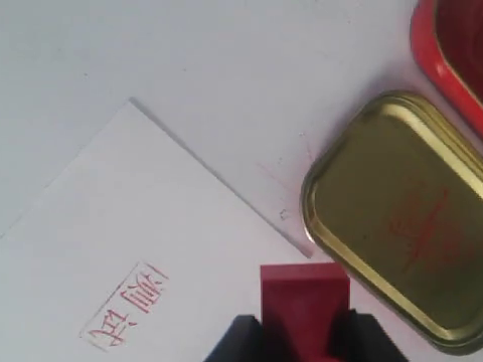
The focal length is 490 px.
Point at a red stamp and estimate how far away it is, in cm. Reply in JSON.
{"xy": [130, 304], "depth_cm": 21.9}
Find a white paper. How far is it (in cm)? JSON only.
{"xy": [134, 210], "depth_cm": 21.5}
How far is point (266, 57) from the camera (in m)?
0.223
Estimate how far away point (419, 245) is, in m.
0.254
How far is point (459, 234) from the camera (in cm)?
26.0
